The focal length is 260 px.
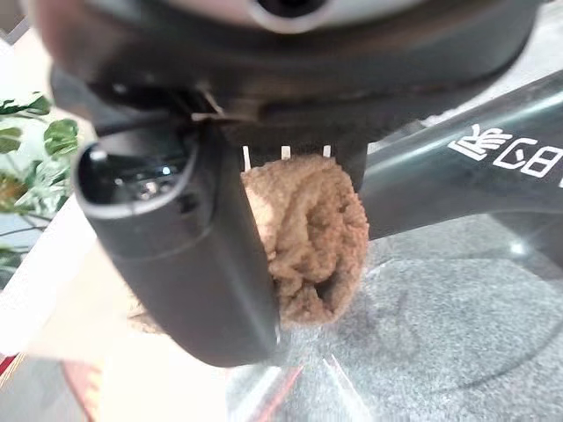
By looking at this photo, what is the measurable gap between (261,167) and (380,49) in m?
0.05

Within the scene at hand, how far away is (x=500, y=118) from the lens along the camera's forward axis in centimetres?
14.9

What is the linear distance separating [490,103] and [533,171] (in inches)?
2.21

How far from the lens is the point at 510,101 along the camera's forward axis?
152 mm

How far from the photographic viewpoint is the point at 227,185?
61 mm

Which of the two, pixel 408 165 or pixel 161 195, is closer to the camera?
pixel 161 195

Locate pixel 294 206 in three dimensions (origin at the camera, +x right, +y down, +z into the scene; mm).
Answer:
(4, -4, 79)

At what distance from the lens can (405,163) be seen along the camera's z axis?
0.563 feet

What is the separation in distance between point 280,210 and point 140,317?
6.8 centimetres

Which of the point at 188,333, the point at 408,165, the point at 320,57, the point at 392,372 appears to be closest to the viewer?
the point at 320,57

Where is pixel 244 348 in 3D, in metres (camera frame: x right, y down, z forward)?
(-0.011, 0.038, 0.078)

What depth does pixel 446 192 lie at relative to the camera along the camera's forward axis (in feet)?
0.50

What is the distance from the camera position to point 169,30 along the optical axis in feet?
0.13

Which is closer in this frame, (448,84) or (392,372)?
(448,84)

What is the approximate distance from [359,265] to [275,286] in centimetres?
2.8

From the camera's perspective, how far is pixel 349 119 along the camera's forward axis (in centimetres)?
6.0

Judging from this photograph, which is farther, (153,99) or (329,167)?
(329,167)

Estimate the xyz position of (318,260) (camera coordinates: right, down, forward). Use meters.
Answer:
(0.012, 0.013, 0.080)

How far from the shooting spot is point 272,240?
78 mm

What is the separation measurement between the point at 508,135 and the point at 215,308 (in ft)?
0.57

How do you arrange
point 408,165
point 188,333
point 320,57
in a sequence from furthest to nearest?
point 408,165 → point 188,333 → point 320,57

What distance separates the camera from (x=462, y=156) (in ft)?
0.50
